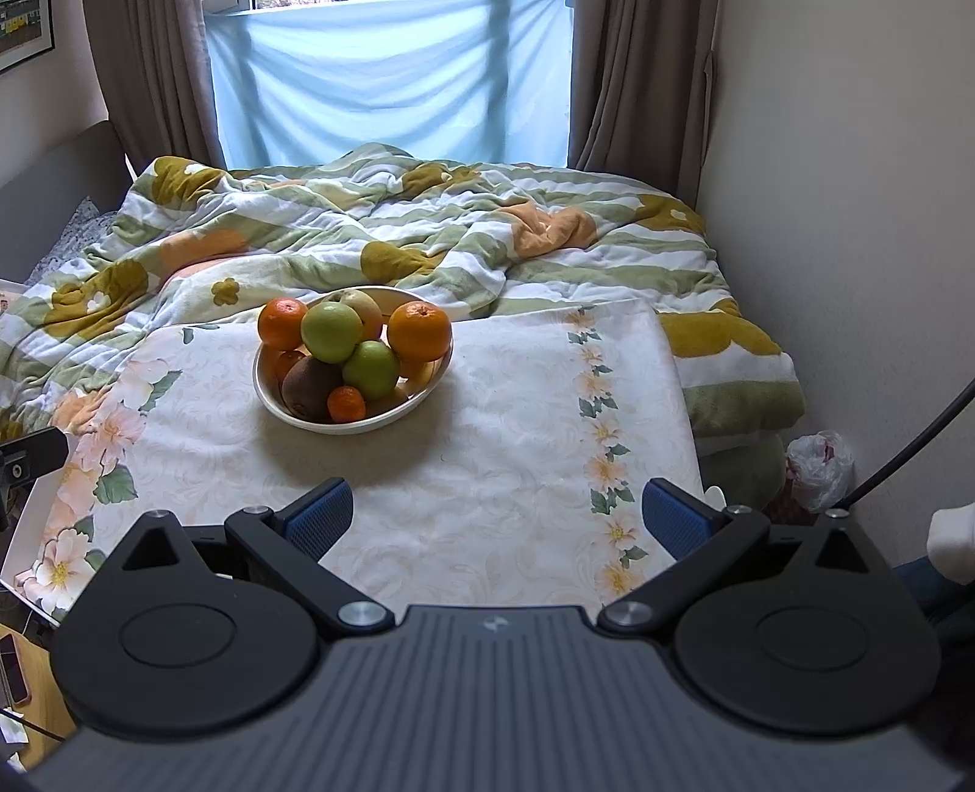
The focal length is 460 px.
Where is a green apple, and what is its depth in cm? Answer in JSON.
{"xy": [370, 370], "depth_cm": 38.3}
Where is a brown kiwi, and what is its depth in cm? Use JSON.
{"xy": [306, 388], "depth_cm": 37.1}
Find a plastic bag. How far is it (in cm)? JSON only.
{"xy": [821, 460], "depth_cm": 65.9}
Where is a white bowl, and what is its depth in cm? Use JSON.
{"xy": [387, 410], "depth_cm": 38.7}
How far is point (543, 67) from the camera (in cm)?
127.4
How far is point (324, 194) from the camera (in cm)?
105.6
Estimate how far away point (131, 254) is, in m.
0.83
